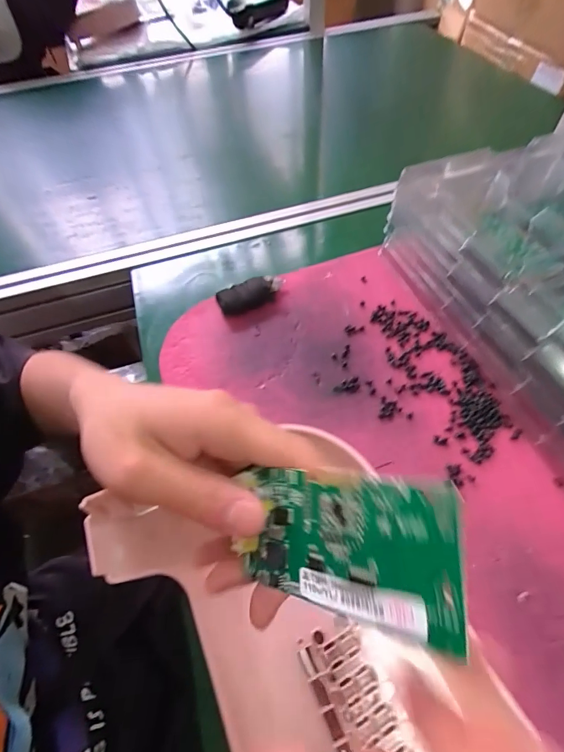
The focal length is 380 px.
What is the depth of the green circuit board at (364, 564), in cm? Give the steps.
Opposite edges: (235, 551), (463, 551)
Actual span ≈ 8.2 cm
Apparent span = 463 - 235 = 228 px
Distance = focal length × actual span / apparent span = 380 × 8.2 / 228 = 13.7 cm
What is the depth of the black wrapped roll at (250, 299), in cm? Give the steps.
Opposite edges: (219, 307), (277, 283)
Actual span ≈ 6.5 cm
Apparent span = √((277 - 219)² + (307 - 283)²) = 63 px
Distance = focal length × actual span / apparent span = 380 × 6.5 / 63 = 39.2 cm
